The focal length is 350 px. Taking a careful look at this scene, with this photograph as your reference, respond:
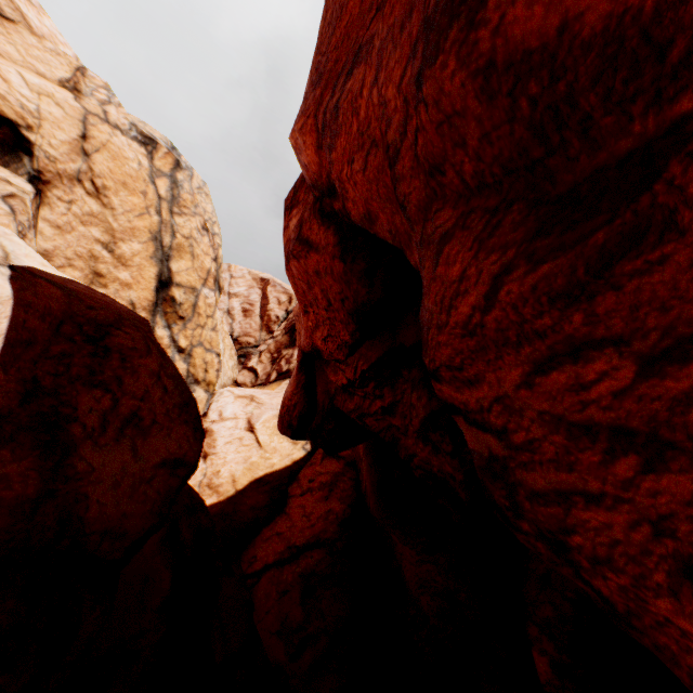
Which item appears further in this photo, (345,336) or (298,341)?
(298,341)

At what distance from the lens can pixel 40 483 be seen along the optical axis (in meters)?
3.61

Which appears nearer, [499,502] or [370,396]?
[499,502]

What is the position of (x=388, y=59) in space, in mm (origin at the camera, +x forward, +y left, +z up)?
(2752, -331, 2283)

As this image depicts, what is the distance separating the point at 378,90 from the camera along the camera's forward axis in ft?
9.61

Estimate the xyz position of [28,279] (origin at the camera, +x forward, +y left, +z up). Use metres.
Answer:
(3.62, 3.32, 0.70)

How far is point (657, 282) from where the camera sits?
66.6 inches

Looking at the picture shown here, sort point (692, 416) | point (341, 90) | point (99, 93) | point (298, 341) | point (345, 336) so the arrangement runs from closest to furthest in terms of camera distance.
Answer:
point (692, 416), point (341, 90), point (345, 336), point (298, 341), point (99, 93)

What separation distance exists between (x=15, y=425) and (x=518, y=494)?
4727mm

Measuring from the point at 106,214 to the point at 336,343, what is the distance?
14.8m

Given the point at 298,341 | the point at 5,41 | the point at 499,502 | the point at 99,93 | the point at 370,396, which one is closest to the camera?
the point at 499,502

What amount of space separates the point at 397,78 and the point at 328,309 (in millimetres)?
4543

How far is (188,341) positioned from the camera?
809 inches

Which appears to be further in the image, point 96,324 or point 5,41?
point 5,41

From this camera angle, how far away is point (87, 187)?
15141 millimetres

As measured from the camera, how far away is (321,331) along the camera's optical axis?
27.3ft

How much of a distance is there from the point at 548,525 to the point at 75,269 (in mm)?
18262

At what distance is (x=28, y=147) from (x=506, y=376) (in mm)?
18120

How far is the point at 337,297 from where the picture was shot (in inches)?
247

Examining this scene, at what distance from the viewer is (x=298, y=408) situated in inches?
453

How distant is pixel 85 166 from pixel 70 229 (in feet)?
9.90

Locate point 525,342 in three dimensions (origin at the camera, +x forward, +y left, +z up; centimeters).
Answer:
(226, -117, 2)

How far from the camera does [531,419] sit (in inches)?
95.6
